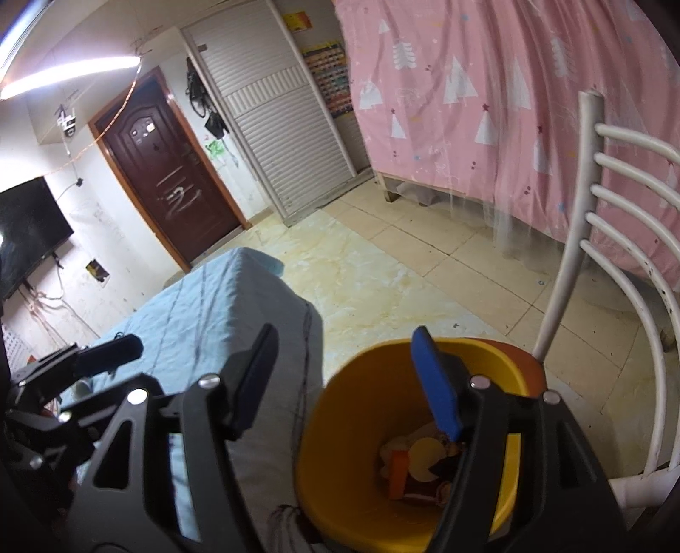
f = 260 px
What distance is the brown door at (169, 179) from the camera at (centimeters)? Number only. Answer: 209
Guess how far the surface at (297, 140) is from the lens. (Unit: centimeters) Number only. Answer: 189
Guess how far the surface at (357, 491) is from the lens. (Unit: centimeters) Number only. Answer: 26
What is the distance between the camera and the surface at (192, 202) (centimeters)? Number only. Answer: 229
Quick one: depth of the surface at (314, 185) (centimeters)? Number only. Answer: 213
